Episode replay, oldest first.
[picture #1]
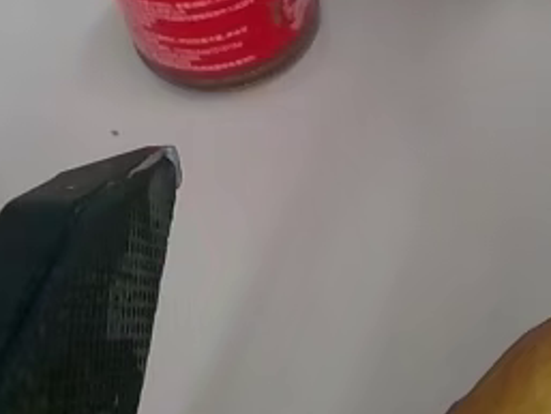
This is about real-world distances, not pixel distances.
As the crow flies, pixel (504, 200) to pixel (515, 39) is 5.7 cm.
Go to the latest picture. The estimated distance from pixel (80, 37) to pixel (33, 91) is 2.4 cm.
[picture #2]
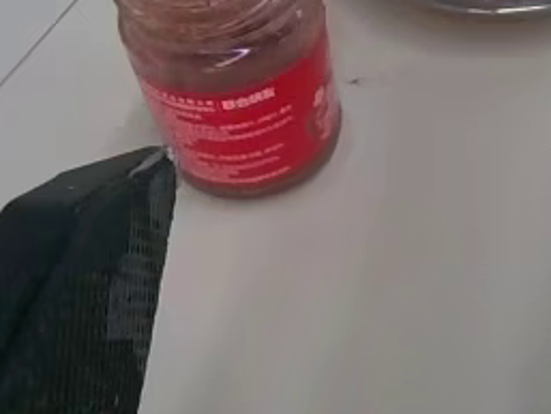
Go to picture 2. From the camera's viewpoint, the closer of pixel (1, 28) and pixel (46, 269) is pixel (46, 269).
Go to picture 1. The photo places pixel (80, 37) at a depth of 27.6 cm.
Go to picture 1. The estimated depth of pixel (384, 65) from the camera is 24.4 cm.
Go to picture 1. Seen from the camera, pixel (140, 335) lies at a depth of 9.0 cm.
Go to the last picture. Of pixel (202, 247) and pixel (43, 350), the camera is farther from pixel (202, 247).
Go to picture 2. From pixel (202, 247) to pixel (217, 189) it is 1.8 cm.
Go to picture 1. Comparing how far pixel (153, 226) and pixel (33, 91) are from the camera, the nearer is pixel (153, 226).
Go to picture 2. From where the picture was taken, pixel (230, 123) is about 23.3 cm away.
